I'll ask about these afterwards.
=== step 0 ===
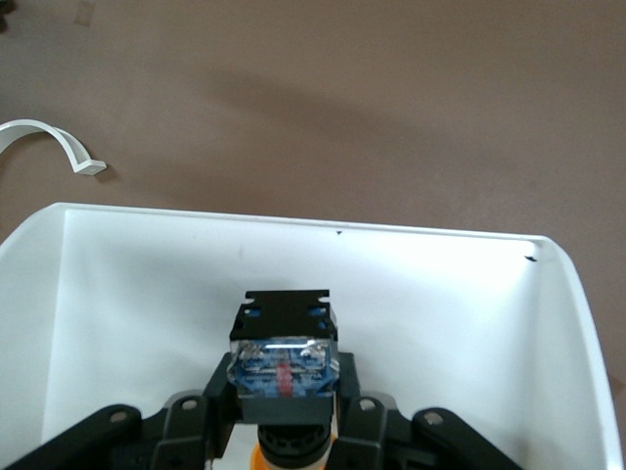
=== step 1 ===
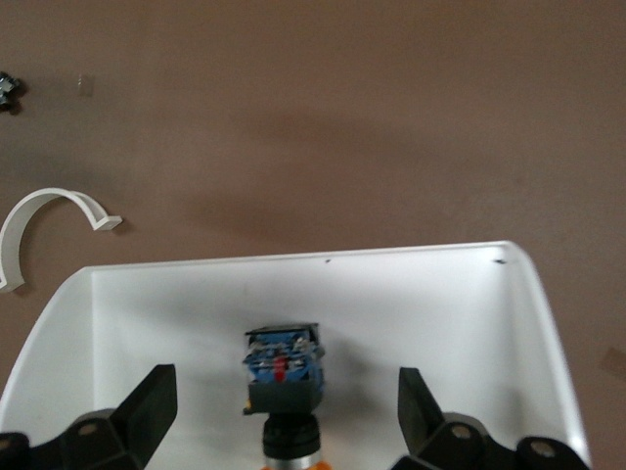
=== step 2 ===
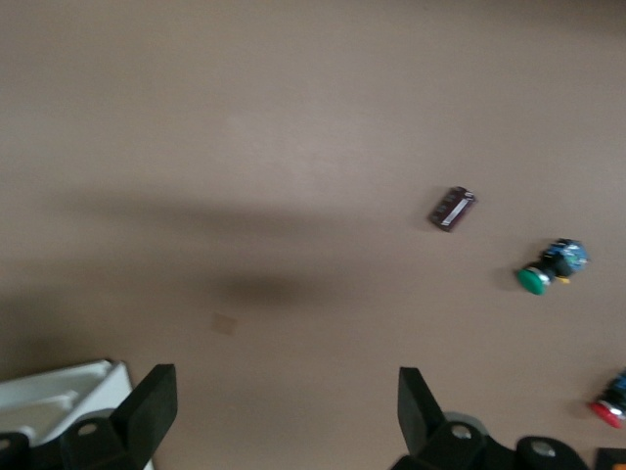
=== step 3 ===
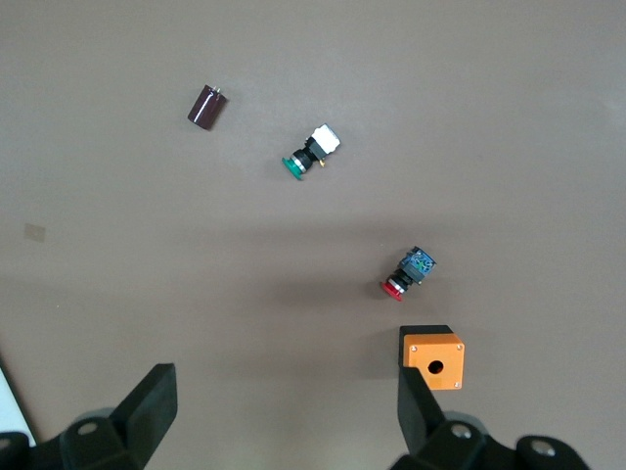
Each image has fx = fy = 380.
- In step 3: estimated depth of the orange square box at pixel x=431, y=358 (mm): 524
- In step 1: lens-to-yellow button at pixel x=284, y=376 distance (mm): 178
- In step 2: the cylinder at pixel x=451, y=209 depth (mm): 450
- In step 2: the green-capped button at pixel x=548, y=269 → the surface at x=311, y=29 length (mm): 408
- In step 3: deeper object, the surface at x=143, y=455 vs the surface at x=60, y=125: surface at x=60, y=125
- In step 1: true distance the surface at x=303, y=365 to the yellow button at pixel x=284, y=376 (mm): 10
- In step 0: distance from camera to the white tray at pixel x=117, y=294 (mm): 180
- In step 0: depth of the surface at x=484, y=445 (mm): 98
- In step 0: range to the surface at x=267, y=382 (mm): 124
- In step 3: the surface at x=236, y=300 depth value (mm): 573
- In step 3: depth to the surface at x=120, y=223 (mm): 550
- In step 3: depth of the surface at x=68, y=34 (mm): 499
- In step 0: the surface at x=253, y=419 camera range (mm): 128
